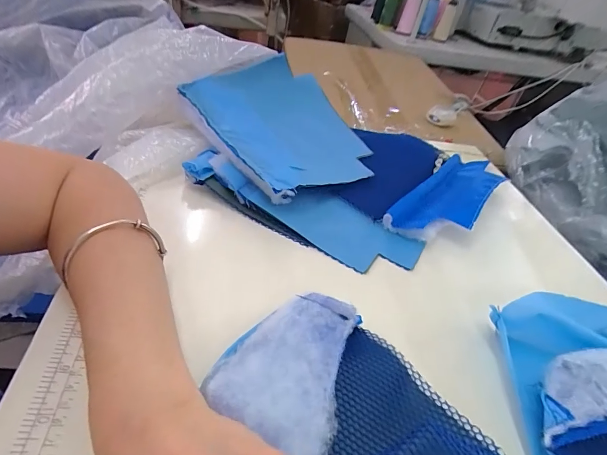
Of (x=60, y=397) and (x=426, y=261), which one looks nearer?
(x=60, y=397)

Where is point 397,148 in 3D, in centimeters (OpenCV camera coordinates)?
(13.4, -11.4, 53.1)

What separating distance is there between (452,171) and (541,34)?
113.7cm

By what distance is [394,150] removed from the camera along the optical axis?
524mm

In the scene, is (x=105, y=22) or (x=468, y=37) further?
(x=468, y=37)

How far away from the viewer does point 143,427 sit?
0.157m

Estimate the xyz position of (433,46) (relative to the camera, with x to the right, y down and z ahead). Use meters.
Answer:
(0.420, -0.593, 1.211)

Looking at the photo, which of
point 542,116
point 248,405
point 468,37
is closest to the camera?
point 248,405

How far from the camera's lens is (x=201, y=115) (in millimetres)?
412

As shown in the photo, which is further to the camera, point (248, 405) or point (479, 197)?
point (479, 197)

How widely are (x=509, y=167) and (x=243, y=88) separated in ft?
1.503

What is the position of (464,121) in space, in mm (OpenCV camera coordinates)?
(335, -222, 784)

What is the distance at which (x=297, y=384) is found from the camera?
20.9 centimetres

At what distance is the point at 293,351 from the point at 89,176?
0.653 feet

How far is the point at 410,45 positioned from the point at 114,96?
1029 mm

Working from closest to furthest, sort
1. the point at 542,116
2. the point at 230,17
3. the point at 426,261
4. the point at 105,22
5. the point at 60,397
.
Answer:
the point at 60,397
the point at 426,261
the point at 105,22
the point at 542,116
the point at 230,17

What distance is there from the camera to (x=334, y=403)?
212mm

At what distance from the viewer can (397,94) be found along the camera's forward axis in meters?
0.853

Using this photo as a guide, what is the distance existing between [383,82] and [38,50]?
0.712 meters

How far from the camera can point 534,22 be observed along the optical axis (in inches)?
50.90

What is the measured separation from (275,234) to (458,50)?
48.68 inches

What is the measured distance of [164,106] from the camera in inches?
16.49

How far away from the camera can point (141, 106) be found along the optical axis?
41.0cm
